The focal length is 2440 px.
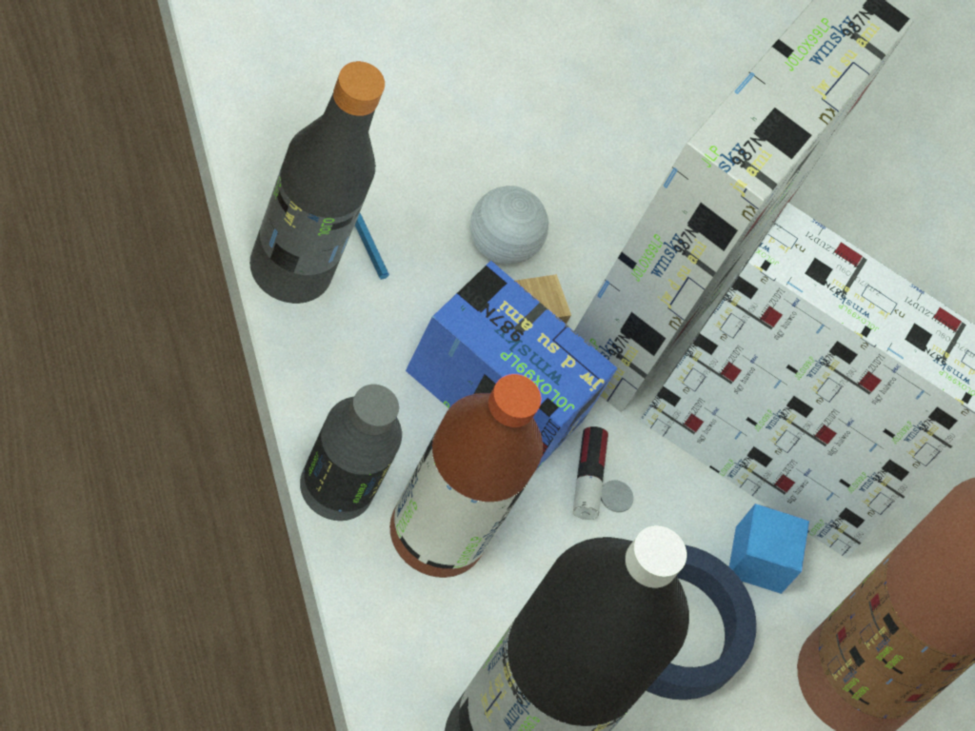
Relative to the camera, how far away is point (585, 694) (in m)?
1.406

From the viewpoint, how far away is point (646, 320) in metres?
1.653

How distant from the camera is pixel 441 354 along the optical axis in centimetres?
166.9

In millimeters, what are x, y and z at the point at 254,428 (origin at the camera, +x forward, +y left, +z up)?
(2549, 243, -66)

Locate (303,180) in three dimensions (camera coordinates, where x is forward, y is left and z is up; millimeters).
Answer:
(1595, 120, 121)

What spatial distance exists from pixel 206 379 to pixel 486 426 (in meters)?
1.097

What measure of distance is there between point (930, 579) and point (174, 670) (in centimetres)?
108.5

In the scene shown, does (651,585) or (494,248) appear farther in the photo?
(494,248)

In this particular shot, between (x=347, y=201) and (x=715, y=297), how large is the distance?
0.326 metres

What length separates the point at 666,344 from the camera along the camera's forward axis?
1657mm

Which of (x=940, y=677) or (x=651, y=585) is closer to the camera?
(x=651, y=585)

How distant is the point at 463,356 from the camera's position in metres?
1.653

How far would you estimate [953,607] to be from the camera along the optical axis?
1.493 metres

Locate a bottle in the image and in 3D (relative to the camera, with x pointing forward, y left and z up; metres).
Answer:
(584, 640), at (1.372, -0.054, -0.154)

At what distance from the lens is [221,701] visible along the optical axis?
7.860 ft

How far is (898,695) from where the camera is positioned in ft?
5.249

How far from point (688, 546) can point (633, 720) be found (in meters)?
0.128
